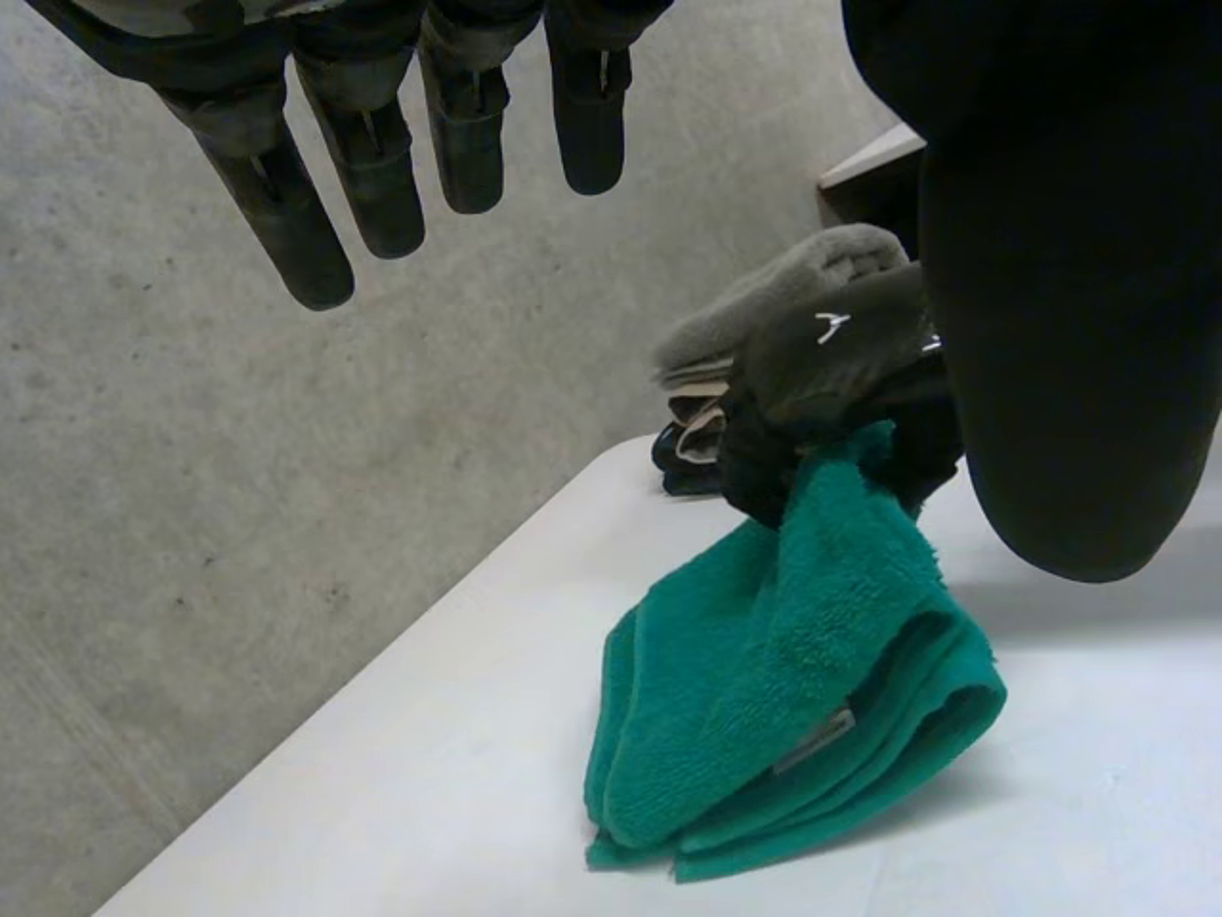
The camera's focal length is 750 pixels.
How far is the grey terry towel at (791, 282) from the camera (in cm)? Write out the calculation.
Actual span ~ 22.1 cm
Endpoints: (656, 351), (889, 234)
Span in the image = sqrt((889 - 656)**2 + (351 - 234)**2) = 261 px
Depth = focal length * actual span / span in the image = 750 * 22.1 / 261 = 63.5 cm
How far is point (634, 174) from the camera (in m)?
1.171
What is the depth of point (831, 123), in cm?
180.9
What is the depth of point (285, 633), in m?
0.676
